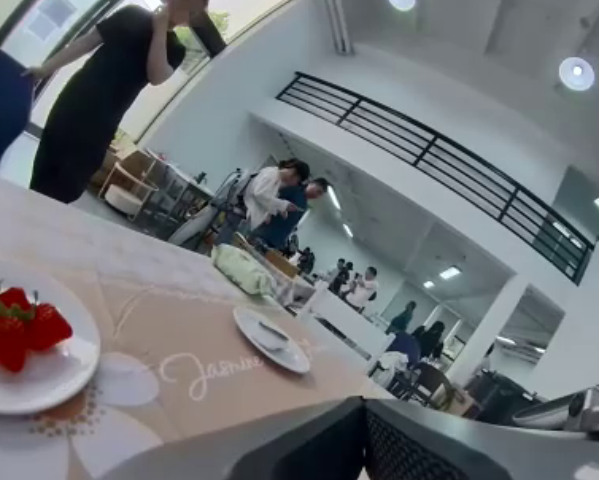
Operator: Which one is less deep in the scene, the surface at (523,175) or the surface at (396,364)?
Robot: The surface at (396,364).
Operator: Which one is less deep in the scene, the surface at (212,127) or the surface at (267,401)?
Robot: The surface at (267,401).
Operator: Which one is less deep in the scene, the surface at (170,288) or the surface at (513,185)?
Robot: The surface at (170,288).
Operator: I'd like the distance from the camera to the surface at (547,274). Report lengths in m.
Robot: 2.12 m.
